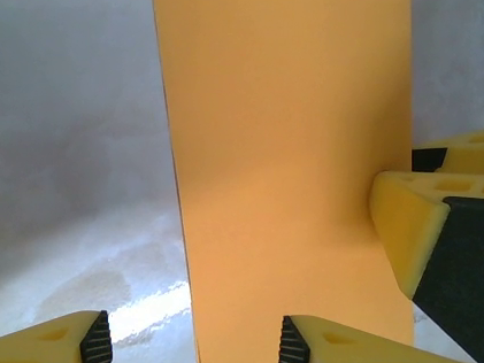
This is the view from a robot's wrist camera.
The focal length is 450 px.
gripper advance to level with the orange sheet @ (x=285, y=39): 8 centimeters
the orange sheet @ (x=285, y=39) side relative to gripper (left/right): right
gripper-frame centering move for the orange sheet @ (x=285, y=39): 3 centimeters right / 5 centimeters up
